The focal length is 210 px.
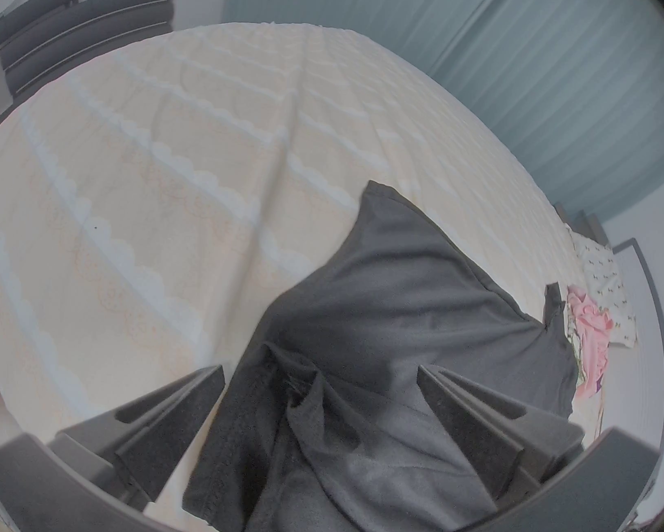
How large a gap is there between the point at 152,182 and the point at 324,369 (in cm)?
17.2

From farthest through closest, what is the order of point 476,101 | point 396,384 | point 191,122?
point 476,101, point 191,122, point 396,384

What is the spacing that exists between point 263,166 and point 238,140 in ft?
0.13

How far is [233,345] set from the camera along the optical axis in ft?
0.34

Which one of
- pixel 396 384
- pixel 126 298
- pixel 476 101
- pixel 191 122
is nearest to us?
pixel 126 298

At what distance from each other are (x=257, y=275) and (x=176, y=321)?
0.05 metres

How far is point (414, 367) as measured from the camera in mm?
131

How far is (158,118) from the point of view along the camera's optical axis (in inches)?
5.42

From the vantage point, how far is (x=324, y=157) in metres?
0.19

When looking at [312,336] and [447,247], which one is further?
[447,247]

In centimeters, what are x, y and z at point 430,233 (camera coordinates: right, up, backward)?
(8.8, 2.8, -18.0)

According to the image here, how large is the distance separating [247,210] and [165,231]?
5.6 centimetres

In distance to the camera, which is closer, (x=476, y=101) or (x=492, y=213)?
(x=492, y=213)

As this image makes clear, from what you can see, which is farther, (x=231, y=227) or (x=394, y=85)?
(x=394, y=85)

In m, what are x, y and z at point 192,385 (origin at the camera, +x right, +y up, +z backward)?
(-0.053, -0.046, -0.065)

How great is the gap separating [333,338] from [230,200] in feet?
0.38

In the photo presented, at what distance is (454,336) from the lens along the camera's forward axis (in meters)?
0.15

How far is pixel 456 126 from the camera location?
46.4cm

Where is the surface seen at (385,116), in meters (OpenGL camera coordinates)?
(0.085, 0.229, -0.283)

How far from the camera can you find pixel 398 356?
0.13 m

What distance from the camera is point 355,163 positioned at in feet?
0.67

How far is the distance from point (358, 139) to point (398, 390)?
0.25 meters

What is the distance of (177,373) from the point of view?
86 millimetres
